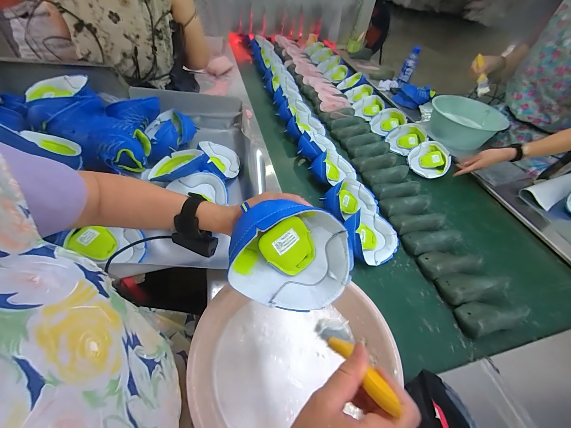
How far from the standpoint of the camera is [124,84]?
823 millimetres

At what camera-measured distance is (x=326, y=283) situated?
14.35 inches

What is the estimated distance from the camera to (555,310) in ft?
2.157

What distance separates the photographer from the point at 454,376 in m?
0.503

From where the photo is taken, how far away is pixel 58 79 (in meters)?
0.709

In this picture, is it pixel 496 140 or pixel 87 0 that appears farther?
pixel 496 140

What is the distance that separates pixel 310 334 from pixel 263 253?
0.793ft

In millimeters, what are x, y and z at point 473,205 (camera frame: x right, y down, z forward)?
(691, -31, 917)

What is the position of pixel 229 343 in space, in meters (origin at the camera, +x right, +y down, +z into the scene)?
(-0.097, 0.225, 0.437)

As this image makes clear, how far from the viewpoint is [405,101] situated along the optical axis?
1.376 metres

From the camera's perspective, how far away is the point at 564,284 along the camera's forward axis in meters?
0.718

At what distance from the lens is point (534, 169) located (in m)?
1.031

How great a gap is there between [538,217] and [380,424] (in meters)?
1.122

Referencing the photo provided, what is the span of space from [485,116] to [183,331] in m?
1.539

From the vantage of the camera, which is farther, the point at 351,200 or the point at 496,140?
the point at 496,140

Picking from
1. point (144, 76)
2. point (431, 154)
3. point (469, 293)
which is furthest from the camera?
point (431, 154)

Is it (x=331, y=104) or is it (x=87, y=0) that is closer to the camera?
(x=87, y=0)

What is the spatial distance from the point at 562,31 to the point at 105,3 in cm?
147.9

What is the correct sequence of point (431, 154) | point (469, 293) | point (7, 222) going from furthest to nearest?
point (431, 154), point (469, 293), point (7, 222)

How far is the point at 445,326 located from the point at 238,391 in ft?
1.627

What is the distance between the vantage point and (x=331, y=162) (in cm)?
89.8

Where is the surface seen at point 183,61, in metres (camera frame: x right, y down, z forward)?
(-0.408, -0.611, 0.999)

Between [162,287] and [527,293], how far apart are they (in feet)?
3.111
